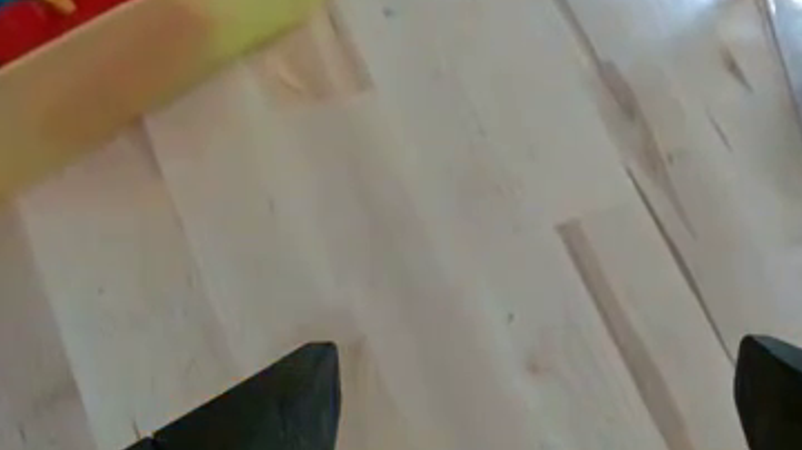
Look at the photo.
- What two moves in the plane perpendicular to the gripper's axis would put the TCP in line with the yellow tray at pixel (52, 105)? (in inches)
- 5.4 in to the left, 0.9 in up
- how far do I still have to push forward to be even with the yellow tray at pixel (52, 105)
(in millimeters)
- about 118 mm
